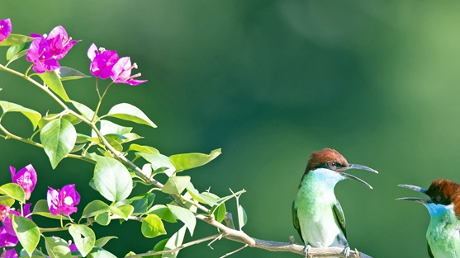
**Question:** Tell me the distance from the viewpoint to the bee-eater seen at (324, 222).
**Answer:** 151 centimetres.

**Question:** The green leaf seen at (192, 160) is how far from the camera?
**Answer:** 111 centimetres.

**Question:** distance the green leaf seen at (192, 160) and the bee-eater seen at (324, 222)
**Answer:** 44 centimetres.

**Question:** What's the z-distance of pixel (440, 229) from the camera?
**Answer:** 135 centimetres.

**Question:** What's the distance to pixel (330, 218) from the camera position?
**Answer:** 152 centimetres.

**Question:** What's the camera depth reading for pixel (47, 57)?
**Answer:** 105 centimetres.

